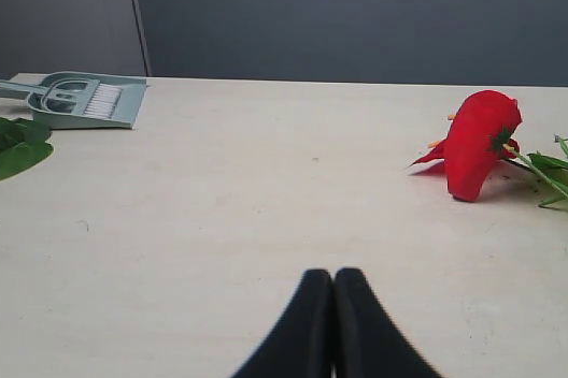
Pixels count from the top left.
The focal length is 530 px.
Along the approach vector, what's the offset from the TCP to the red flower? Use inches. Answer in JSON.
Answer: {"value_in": 11.9}
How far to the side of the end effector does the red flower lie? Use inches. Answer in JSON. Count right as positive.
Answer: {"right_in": 4.9}
